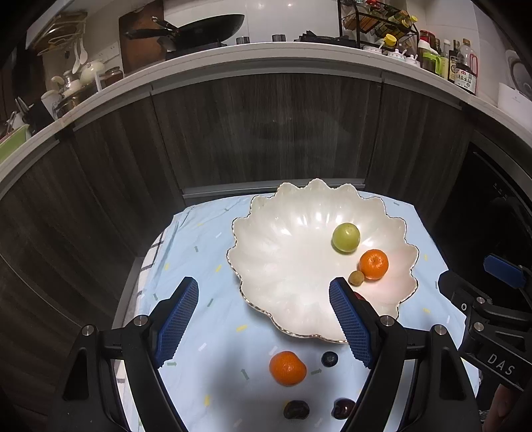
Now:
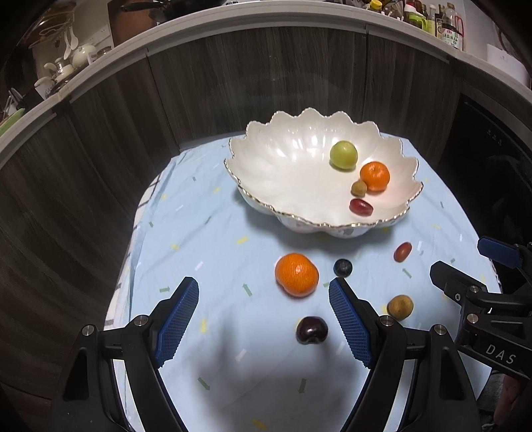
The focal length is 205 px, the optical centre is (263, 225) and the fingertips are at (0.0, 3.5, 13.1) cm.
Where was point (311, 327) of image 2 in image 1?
[296, 409]
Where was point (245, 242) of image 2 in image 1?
[244, 330]
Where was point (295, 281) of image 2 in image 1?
[285, 378]
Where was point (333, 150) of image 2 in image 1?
[337, 234]
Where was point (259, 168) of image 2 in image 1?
[261, 250]
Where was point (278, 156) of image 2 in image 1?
[281, 233]
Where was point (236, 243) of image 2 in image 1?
[236, 330]
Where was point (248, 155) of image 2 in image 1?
[251, 237]
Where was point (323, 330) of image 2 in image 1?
[305, 411]
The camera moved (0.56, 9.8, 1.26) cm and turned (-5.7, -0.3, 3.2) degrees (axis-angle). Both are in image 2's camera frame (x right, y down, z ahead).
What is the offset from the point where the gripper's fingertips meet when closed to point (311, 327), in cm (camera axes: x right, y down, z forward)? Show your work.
In image 1: (296, 409)
Lens distortion: too large to triangulate
Depth by eye ≈ 16.4 cm
Right of the camera ≈ 4.4 cm
Down from the camera ≈ 9.1 cm
Offset = (right, down, depth) − fingertips = (4.4, 9.1, 16.4) − (0.0, 3.5, 13.1) = (4.4, 5.6, 3.3) cm
Between the fingers? no
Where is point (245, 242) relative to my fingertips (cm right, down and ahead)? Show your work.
In image 1: (244, 330)
Lens distortion: too large to triangulate
Depth by eye ≈ 25.3 cm
Right of the camera = (x − centre x) × depth ÷ focal length = (245 − 263) × 25.3 ÷ 205 = -2.2 cm
Down from the camera = (y − centre y) × depth ÷ focal length = (242 − 225) × 25.3 ÷ 205 = 2.1 cm
Offset = (right, down, depth) − fingertips = (-2.2, 2.1, 25.3) − (0.0, 3.5, 13.1) = (-2.2, -1.4, 12.2) cm
Between the fingers? no
